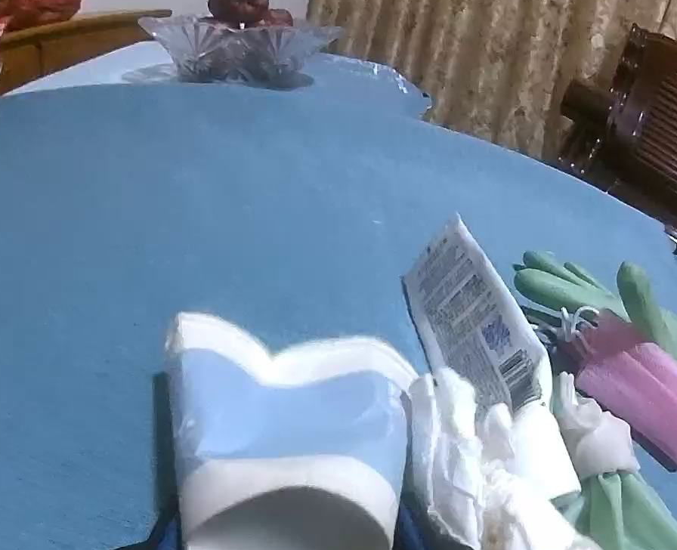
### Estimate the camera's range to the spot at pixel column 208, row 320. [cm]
13.3

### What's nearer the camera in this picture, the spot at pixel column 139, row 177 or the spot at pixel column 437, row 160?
spot at pixel column 139, row 177

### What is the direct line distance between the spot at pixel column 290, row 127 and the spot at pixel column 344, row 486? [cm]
36.4

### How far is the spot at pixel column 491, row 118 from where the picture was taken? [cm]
200.5

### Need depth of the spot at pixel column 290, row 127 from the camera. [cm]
39.9

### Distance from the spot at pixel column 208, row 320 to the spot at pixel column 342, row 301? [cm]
8.8

